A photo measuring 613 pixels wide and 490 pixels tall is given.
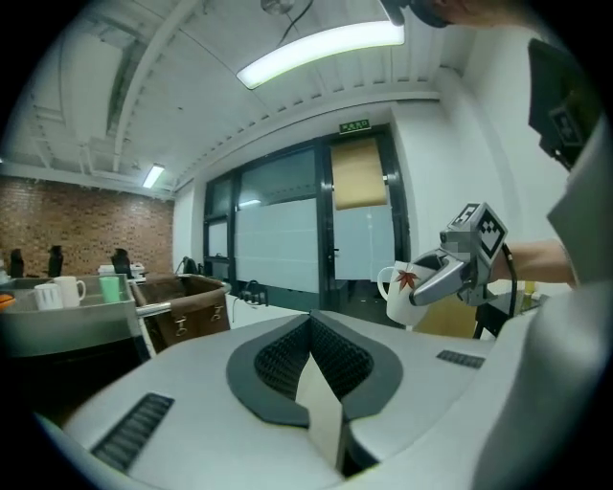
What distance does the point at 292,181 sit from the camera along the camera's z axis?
182.9 centimetres

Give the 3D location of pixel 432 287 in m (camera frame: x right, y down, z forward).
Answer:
(0.157, 0.056, 0.146)

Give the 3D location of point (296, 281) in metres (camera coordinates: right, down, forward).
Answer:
(-0.154, 0.482, 1.782)

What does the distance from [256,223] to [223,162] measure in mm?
1268

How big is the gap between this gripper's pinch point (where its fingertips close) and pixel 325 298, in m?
1.61

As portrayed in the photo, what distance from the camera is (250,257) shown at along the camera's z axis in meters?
2.12

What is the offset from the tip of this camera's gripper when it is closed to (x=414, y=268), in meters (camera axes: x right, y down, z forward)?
(0.138, -0.019, 0.062)

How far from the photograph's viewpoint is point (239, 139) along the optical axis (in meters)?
1.73

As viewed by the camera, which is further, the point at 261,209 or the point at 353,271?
the point at 261,209

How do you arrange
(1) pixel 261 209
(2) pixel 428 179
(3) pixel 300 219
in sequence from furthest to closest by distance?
1. (1) pixel 261 209
2. (3) pixel 300 219
3. (2) pixel 428 179

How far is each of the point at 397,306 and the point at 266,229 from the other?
1968 mm

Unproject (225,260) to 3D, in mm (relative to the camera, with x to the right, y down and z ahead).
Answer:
(-1446, 297, 2303)

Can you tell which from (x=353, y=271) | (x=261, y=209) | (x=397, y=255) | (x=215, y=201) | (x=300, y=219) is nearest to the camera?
(x=397, y=255)

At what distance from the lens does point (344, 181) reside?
154.5 cm

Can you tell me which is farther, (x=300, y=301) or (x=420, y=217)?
(x=300, y=301)

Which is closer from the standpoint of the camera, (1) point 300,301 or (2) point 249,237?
(1) point 300,301

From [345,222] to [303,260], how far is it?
67.2cm

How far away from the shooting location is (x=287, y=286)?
1.84m

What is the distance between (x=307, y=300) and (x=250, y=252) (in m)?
1.12

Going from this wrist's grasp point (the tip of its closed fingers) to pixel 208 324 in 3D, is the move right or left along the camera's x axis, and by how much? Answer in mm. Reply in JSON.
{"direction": "left", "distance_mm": 309}

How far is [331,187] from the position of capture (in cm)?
160.3

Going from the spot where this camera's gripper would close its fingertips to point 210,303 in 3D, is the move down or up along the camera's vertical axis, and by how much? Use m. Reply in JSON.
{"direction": "down", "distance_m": 0.120}

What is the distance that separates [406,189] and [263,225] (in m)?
1.80

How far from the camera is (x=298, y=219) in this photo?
1769mm

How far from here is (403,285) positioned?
0.17m

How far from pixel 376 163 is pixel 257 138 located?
1.54 metres

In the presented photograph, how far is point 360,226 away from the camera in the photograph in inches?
58.61
